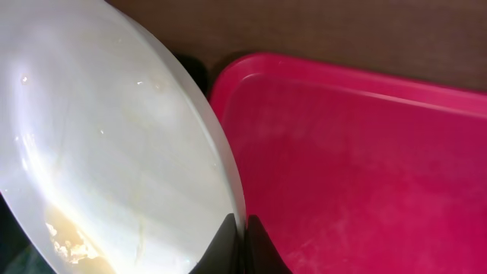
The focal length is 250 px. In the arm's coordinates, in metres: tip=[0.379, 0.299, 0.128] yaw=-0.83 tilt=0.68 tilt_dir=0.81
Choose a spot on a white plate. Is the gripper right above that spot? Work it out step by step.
White plate: at (120, 187)
Going straight down, the gripper lands at: (249, 211)
Gap right in the picture ≈ -0.069 m
Gap up in the picture ≈ 0.016 m
Picture right, in the arm's axes = (cos(yaw), sin(yaw)) = (cos(-0.83), sin(-0.83)) = (0.675, -0.738)
Picture up, in the arm's axes = (-sin(yaw), cos(yaw)) = (0.738, 0.675)
Move = gap right * picture right + gap up * picture up = -0.069 * (0.675, -0.738) + 0.016 * (0.738, 0.675) = (-0.035, 0.062) m
Target = tip + move = (0.379, 0.299) + (-0.035, 0.062) = (0.344, 0.361) m
Distance to move = sqrt((-0.035)^2 + 0.062^2) = 0.071 m
Lined up (within 0.02 m)? 0.071 >= 0.02, so no
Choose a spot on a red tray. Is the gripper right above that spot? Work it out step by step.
Red tray: at (359, 143)
Going straight down, the gripper lands at: (249, 211)
Gap right in the picture ≈ 0.103 m
Gap up in the picture ≈ 0.062 m
Picture right, in the arm's axes = (cos(yaw), sin(yaw)) = (cos(-0.83), sin(-0.83)) = (0.675, -0.738)
Picture up, in the arm's axes = (-sin(yaw), cos(yaw)) = (0.738, 0.675)
Move = gap right * picture right + gap up * picture up = 0.103 * (0.675, -0.738) + 0.062 * (0.738, 0.675) = (0.115, -0.034) m
Target = tip + move = (0.379, 0.299) + (0.115, -0.034) = (0.494, 0.265) m
Distance to move = sqrt(0.115^2 + (-0.034)^2) = 0.120 m
Lined up (within 0.02 m)? 0.120 >= 0.02, so no
